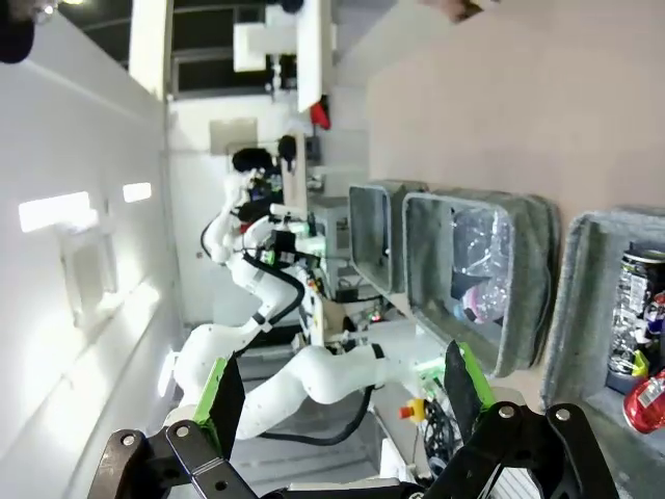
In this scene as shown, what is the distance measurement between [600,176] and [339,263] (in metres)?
2.149

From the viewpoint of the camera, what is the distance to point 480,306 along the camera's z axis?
19.53 inches

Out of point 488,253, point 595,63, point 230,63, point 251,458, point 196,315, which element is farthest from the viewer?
point 196,315

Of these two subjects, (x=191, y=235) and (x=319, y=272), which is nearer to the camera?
(x=319, y=272)

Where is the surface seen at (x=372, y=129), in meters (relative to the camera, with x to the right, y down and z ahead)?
(0.114, -0.356, 1.010)

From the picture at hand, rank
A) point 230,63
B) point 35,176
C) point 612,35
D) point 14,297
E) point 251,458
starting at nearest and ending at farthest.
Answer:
point 612,35 < point 14,297 < point 35,176 < point 251,458 < point 230,63

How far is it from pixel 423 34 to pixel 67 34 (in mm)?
2693

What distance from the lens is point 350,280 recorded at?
2639 mm

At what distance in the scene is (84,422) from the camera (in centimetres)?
217.6

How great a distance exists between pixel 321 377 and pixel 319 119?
13.028 ft

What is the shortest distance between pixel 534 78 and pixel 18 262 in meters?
2.463

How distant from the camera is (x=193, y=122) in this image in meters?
5.329

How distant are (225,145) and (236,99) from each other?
734 mm

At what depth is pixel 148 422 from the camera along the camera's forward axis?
3439mm

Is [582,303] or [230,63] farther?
[230,63]

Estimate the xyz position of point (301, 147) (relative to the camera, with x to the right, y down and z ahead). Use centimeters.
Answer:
(-17.0, -64.7, 215.0)

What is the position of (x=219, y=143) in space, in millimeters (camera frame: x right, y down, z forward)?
(-1689, -1737, 5454)

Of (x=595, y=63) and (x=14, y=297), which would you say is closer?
(x=595, y=63)

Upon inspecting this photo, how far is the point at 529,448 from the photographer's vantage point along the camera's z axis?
3.36 inches

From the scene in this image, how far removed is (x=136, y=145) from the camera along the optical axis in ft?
13.369

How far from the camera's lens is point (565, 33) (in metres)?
0.323

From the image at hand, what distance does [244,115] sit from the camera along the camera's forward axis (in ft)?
17.866

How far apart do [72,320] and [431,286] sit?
266.3 cm
